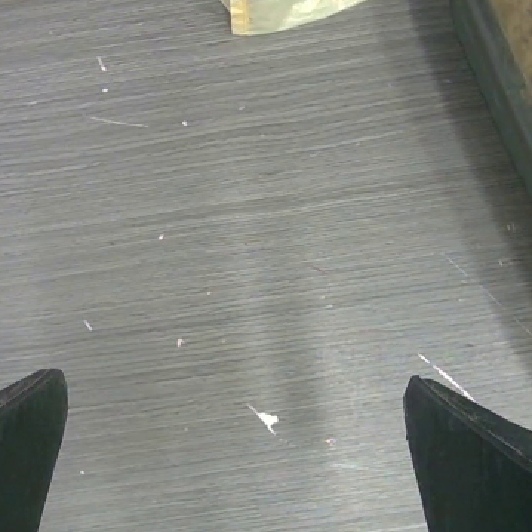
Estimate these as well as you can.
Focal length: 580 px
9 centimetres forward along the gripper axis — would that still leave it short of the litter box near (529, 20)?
Yes

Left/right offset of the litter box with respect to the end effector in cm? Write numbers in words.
Fourteen centimetres right

